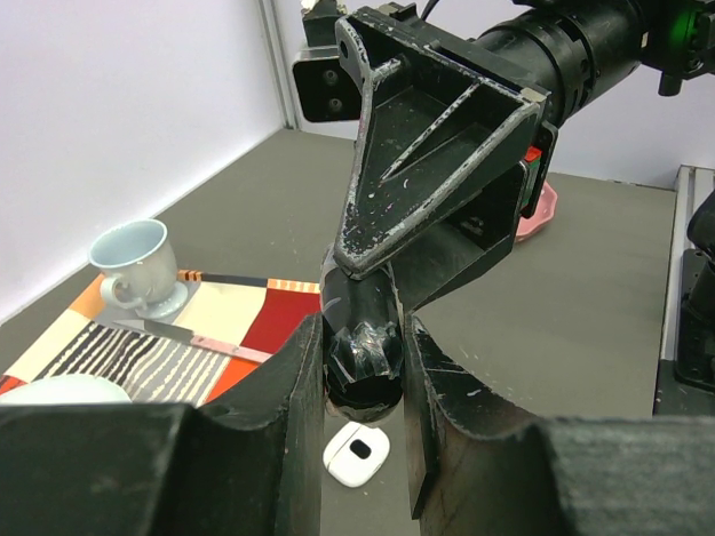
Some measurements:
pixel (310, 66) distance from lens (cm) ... 24.0
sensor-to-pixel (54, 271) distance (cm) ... 63.0
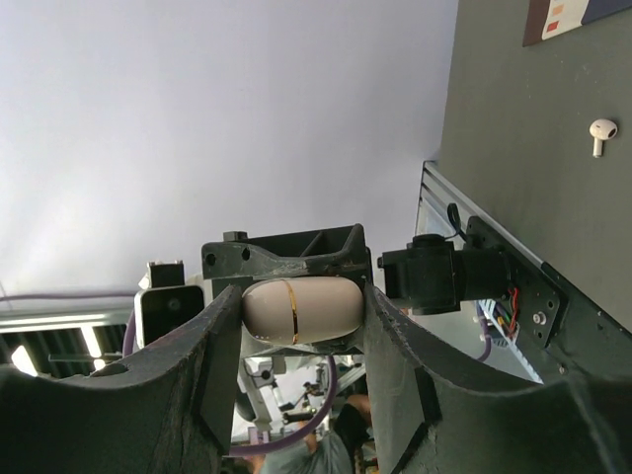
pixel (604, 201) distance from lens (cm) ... 32.4
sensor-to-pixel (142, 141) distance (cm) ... 65.0
